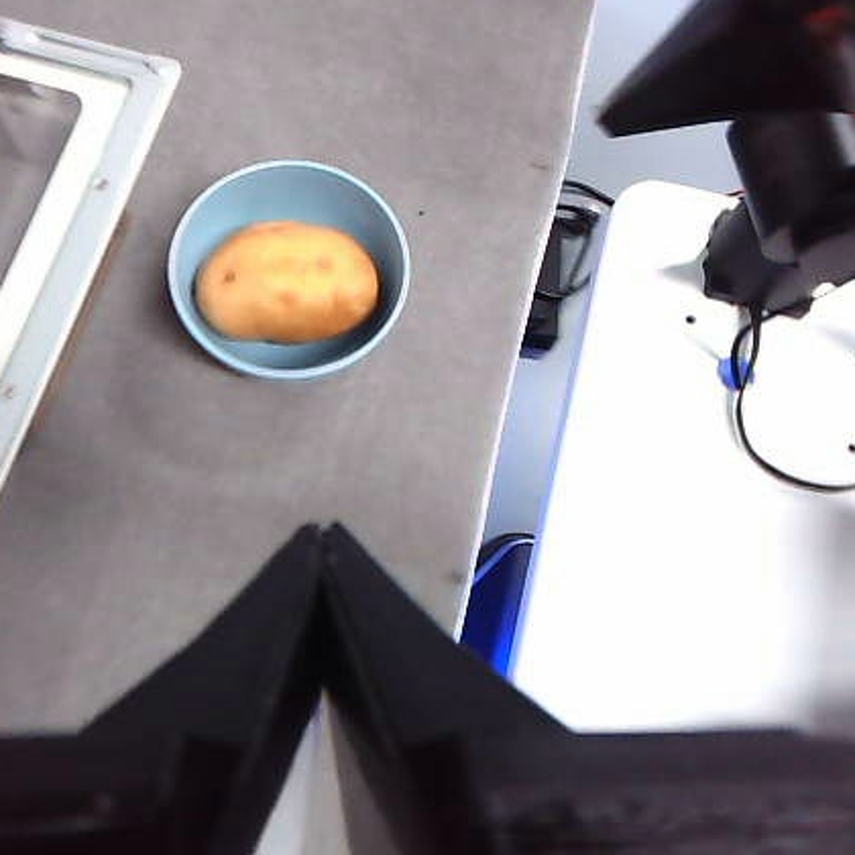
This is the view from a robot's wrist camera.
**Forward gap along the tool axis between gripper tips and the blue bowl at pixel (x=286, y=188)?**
14.9 in.

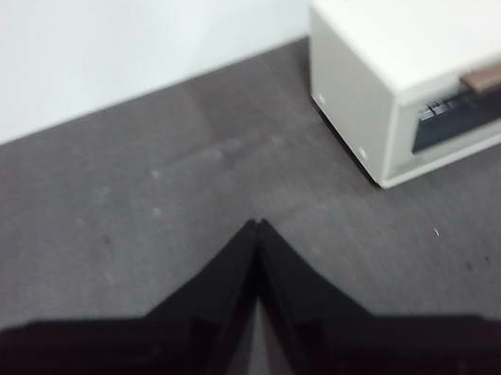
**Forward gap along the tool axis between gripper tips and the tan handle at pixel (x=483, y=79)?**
14.1 in.

